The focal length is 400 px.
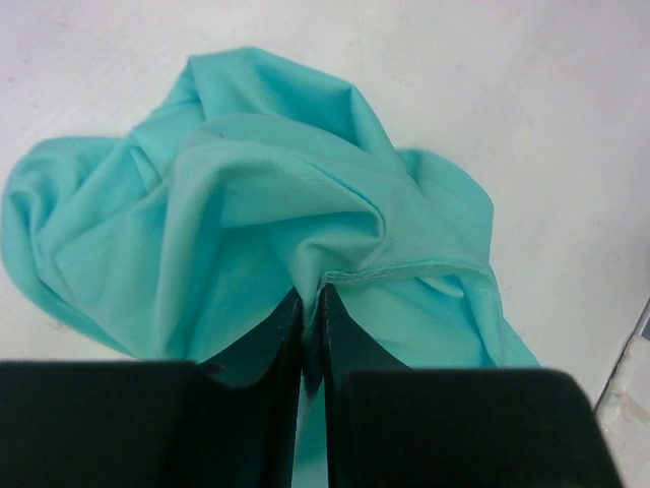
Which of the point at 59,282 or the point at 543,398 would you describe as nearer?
the point at 543,398

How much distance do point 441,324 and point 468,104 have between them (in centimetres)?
17.9

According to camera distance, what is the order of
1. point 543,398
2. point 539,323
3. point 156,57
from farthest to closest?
point 539,323
point 156,57
point 543,398

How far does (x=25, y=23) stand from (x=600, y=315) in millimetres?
415

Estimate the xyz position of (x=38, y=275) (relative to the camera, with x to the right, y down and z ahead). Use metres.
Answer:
(-0.151, 0.014, 0.201)

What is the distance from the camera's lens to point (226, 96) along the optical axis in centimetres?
19.7

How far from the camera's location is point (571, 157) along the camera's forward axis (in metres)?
0.291

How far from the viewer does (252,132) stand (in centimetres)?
14.0

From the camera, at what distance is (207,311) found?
0.159 m

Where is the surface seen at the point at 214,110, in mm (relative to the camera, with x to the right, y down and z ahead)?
(-59, -69, 198)

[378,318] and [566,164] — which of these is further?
[566,164]

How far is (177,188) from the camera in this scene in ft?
0.428

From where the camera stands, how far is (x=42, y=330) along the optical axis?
0.213 metres

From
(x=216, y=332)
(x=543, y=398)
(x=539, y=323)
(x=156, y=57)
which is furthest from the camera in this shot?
(x=539, y=323)

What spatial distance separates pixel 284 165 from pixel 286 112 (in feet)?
0.316

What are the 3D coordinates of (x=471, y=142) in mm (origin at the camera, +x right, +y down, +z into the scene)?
(98, -73, 277)

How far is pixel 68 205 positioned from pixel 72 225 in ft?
0.035

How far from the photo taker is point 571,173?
289 millimetres

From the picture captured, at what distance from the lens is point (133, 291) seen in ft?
0.592

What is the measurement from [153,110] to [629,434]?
37.2 centimetres

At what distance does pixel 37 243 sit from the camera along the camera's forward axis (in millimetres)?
199

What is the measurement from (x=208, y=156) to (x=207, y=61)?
0.103 m

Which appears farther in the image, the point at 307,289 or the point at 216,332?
the point at 216,332
